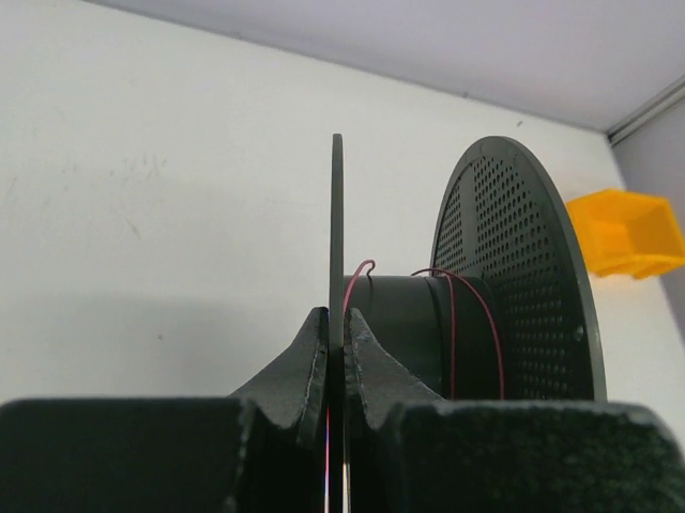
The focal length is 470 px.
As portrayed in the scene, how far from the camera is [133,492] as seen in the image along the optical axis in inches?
1.16

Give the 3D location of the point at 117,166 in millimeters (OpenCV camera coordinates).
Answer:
(-249, -100, 514)

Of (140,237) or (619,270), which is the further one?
(619,270)

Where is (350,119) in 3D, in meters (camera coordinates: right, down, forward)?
(0.012, -0.198, 0.672)

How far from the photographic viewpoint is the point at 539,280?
139 millimetres

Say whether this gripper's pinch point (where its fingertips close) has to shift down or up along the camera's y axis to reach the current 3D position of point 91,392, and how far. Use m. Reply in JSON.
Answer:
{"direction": "down", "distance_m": 0.103}

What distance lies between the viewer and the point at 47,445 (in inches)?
1.23

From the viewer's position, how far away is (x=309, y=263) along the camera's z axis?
0.552m

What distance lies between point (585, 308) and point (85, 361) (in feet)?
1.433

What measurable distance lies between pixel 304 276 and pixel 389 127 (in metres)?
0.286

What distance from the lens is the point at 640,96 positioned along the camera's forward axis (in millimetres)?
821

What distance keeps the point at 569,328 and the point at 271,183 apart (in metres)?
0.492

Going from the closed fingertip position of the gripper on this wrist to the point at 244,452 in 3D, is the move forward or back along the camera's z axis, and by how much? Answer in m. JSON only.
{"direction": "back", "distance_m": 0.116}

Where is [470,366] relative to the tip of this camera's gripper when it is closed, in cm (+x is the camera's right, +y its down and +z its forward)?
(4.6, 1.9, 1.8)

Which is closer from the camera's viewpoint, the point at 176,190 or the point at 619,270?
the point at 176,190

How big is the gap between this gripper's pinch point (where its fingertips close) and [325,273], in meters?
0.406

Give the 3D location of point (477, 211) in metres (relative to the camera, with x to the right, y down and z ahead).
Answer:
(0.056, -0.019, 0.193)

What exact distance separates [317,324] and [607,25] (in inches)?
30.15

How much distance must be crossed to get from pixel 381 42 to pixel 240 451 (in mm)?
736

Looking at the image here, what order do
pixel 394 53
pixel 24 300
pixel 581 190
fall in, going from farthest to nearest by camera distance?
pixel 581 190, pixel 394 53, pixel 24 300

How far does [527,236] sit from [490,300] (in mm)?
33

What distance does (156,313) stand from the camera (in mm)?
465

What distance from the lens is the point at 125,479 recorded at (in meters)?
0.030

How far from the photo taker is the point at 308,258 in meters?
0.554

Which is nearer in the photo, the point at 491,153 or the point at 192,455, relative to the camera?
the point at 192,455

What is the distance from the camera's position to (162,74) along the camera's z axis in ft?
1.923

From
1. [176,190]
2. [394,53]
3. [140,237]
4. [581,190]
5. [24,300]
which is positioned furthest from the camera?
[581,190]
